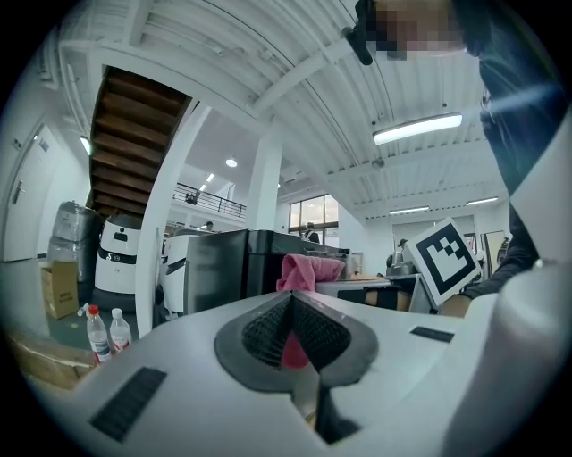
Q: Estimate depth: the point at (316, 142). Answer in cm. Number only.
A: 192.9
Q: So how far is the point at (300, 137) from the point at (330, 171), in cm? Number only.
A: 109.1
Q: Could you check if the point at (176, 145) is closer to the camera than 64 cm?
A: no
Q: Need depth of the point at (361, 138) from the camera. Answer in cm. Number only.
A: 171.9
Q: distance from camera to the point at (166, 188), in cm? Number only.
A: 90.0
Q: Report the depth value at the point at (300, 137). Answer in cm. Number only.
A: 185.0
